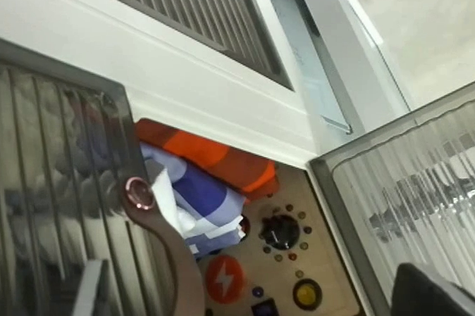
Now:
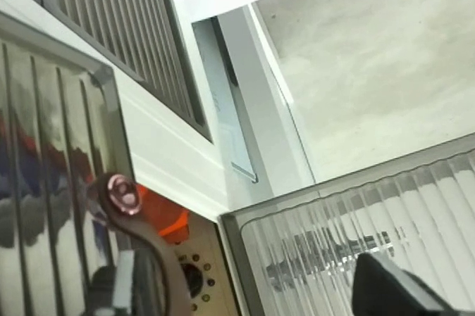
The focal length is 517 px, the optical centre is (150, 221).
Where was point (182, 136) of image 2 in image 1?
[259, 89]
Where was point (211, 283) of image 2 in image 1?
[308, 230]
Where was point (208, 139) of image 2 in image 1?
[288, 87]
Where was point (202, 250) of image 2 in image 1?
[295, 199]
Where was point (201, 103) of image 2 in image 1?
[277, 53]
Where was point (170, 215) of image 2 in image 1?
[255, 167]
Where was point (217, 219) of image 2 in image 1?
[306, 166]
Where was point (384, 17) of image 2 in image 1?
out of view
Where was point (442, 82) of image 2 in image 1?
out of view
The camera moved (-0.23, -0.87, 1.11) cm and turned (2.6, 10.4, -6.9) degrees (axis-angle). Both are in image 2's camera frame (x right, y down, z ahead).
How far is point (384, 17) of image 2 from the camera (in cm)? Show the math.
In image 1: out of view, so can't triangulate
Depth by eye ≈ 173.6 cm
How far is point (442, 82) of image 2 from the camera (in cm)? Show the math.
In image 1: out of view, so can't triangulate
Depth by eye ≈ 212.0 cm
